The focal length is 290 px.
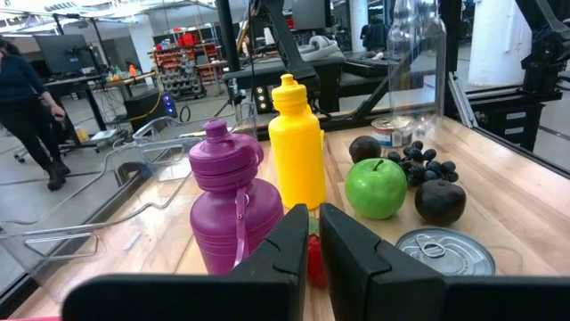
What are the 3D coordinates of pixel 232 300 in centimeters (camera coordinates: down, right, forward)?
(1.7, -0.7, 3.5)

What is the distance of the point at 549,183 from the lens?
1.323 feet

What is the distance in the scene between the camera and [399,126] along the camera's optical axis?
0.494m

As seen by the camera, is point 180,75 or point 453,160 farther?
point 180,75

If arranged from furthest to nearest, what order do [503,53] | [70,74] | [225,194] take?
[70,74], [503,53], [225,194]

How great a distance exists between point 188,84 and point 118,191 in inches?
188.97

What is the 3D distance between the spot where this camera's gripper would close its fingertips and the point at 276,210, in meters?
0.108

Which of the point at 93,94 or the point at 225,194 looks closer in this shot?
the point at 225,194

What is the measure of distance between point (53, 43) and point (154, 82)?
1.547 m

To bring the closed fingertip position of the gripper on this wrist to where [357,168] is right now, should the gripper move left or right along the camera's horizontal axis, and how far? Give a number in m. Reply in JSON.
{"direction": "right", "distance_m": 0.084}

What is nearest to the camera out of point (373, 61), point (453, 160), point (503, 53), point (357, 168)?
point (357, 168)

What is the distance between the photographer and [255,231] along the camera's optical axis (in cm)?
19.6

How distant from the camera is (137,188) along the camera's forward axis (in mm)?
605

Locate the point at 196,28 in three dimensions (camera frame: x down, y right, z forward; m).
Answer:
(-2.198, -1.493, 4.700)

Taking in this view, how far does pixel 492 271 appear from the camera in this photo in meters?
0.249

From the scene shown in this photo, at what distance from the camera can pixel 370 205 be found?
36.4 centimetres

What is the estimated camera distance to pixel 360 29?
4.405 m

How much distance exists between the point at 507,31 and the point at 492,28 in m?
0.153

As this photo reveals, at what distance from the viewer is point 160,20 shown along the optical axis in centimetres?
471.4

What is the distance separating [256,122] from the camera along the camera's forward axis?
0.898 meters

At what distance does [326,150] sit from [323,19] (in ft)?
2.454

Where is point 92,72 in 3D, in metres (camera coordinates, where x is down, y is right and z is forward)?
(-1.265, -2.732, 3.993)

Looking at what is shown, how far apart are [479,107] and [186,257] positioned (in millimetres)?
763

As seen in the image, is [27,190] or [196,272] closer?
[196,272]

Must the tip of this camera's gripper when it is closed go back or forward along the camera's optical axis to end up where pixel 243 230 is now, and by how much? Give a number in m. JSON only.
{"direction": "forward", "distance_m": 0.079}

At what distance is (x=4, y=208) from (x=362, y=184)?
12.586ft

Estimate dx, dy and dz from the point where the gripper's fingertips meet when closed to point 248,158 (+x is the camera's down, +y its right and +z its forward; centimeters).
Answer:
(-2.2, -3.6, 8.4)
